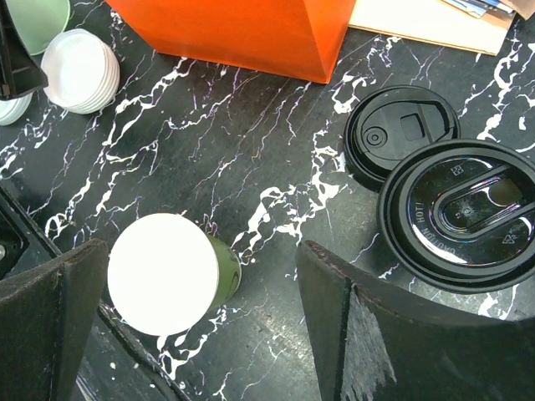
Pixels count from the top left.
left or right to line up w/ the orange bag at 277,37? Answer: right
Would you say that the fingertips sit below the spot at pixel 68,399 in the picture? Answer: no
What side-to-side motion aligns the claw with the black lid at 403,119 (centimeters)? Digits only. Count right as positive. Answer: +16.0
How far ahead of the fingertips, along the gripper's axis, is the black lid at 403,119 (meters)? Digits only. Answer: 0.156
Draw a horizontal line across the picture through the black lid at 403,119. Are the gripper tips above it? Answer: no
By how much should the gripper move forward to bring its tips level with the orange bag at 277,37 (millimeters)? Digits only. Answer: 205
